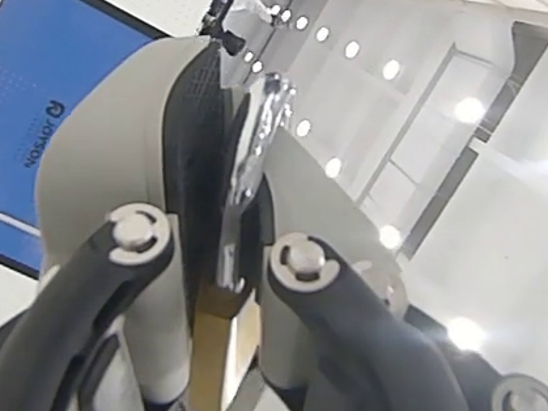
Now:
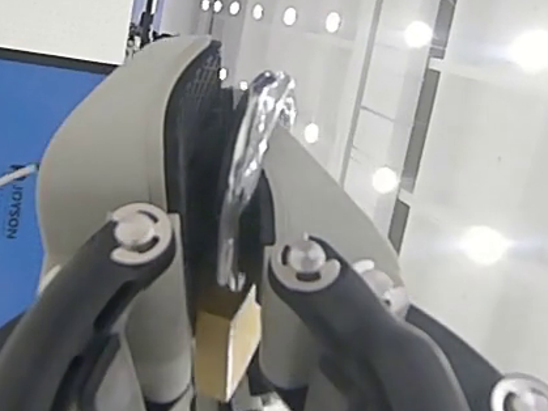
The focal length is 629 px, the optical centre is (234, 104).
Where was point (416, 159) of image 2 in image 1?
[425, 229]
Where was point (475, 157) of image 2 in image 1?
[484, 248]
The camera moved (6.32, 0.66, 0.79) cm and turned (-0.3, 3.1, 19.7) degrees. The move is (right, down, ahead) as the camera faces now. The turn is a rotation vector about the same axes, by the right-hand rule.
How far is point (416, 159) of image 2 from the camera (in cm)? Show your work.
Match in image 1: (425, 229)
Lens distortion: small
Corrected for the turn = (425, 229) rotated by (0.3, -3.1, -19.7) degrees = (419, 159)
Disparity in x = 419 − 416 = 3 px, too small to triangulate
Estimated depth ≈ 893.0 cm
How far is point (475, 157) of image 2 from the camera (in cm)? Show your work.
Match in image 1: (484, 248)
Lens distortion: small
Corrected for the turn = (484, 248) rotated by (0.3, -3.1, -19.7) degrees = (478, 157)
Disparity in x = 478 − 475 = 3 px, too small to triangulate
Estimated depth ≈ 804.6 cm
